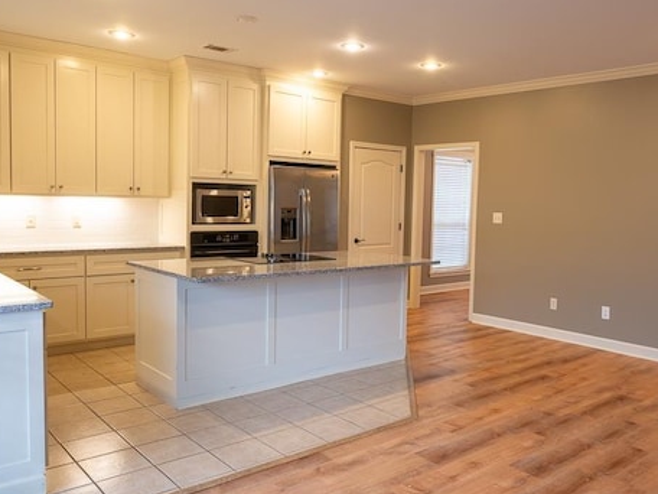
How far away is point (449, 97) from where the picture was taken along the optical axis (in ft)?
23.0

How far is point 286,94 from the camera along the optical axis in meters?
6.23

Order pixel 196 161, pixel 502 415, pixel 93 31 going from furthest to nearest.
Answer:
1. pixel 196 161
2. pixel 93 31
3. pixel 502 415

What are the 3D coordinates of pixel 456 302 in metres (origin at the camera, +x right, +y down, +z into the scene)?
(1.71, 0.74, 8.25)

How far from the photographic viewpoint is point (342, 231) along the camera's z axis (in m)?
7.00

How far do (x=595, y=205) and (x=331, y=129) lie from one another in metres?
2.74

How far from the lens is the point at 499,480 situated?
297cm

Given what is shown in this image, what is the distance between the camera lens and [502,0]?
12.3ft

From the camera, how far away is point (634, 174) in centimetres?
545

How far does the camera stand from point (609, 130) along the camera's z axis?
5625mm

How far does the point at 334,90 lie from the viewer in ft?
21.7

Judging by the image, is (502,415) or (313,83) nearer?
(502,415)

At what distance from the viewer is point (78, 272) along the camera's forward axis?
5.13 metres

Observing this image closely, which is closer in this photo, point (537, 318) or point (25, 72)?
point (25, 72)

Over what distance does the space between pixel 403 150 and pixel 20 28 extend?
4.21 m

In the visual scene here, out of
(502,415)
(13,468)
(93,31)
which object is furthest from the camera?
(93,31)

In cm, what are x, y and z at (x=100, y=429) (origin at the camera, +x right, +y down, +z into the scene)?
(-129, 103, 351)

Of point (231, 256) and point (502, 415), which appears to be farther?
point (231, 256)

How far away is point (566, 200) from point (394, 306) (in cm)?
220

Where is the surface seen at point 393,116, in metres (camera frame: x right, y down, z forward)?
(0.76, -1.53, 7.34)

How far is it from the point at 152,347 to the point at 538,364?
312 centimetres

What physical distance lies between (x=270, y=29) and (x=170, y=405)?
2713 mm

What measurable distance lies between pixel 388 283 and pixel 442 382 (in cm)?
90
